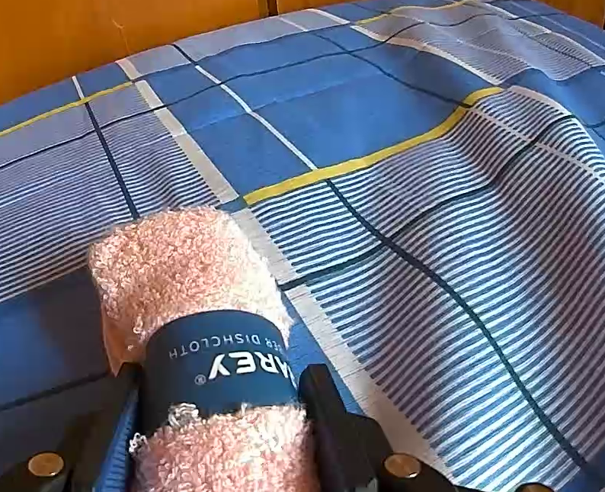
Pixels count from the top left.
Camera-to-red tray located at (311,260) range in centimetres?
I can't spot any red tray.
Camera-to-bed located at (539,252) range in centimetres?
About 16.0 centimeters.
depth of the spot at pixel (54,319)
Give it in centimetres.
The depth is 15.0 centimeters.
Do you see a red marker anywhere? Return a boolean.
False
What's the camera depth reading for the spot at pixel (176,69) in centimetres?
That's 29.3 centimeters.
